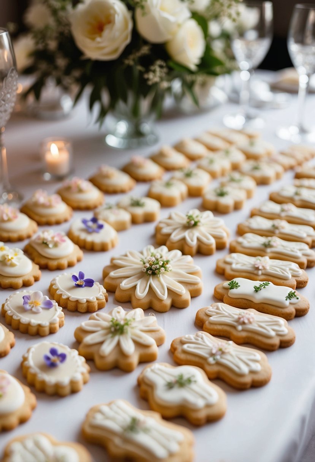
Which sits closer to the camera, the spot at pixel [52, 71] or the rectangular cookie at [263, 298], in this frame?

The rectangular cookie at [263, 298].

Which sits closer to the camera, the purple pansy flower at [36, 302] or the spot at pixel [145, 239], in this frame?

The purple pansy flower at [36, 302].

Which sits closer to the camera, the spot at pixel [6, 387] or the spot at pixel [266, 299], in this frame?

The spot at pixel [6, 387].

